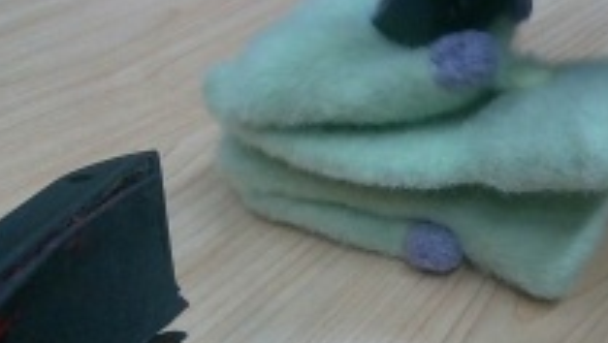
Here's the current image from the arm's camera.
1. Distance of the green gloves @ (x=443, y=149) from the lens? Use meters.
approx. 0.147 metres
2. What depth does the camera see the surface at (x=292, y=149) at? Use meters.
approx. 0.167 metres
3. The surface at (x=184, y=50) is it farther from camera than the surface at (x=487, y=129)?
yes
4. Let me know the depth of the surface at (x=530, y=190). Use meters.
approx. 0.142 metres
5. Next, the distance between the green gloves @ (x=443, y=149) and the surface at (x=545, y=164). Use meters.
approx. 0.024 metres
